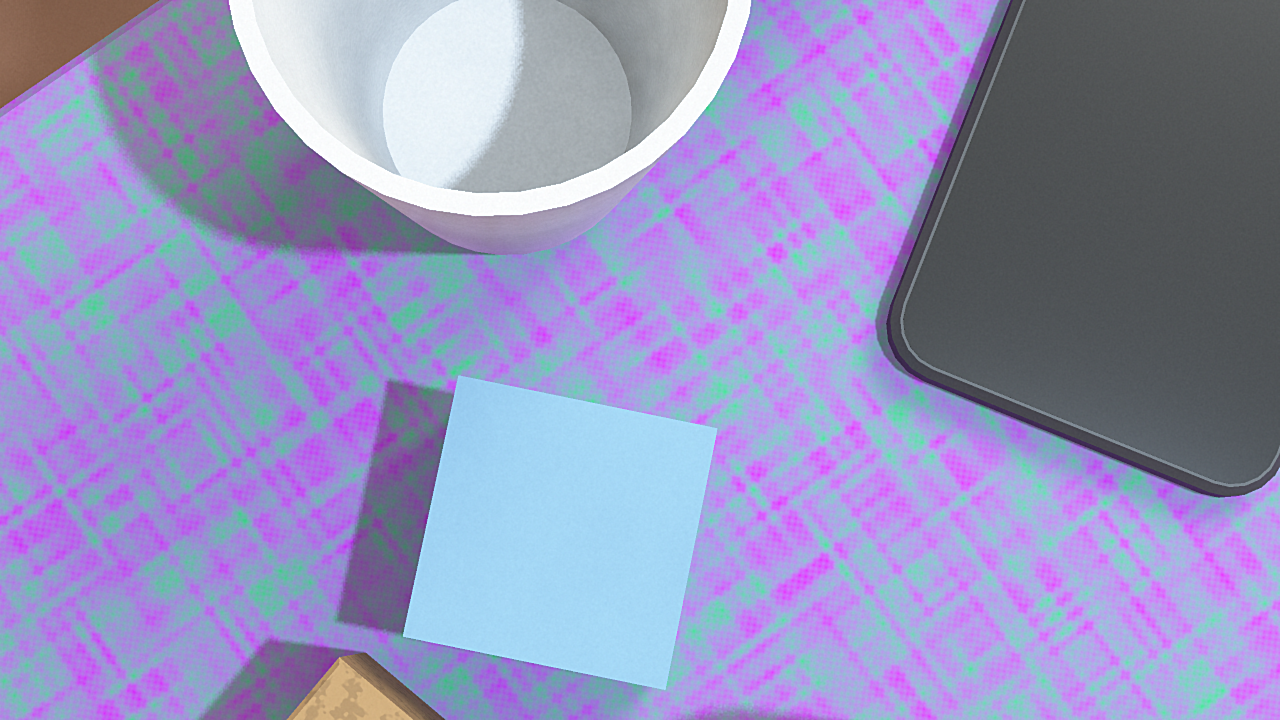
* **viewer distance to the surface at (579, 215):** 33 centimetres.
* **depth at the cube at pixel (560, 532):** 35 centimetres.
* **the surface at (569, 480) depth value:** 35 centimetres.
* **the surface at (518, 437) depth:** 35 centimetres.
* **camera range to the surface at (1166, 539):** 40 centimetres.
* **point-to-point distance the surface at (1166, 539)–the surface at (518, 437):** 12 centimetres.
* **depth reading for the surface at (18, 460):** 39 centimetres.
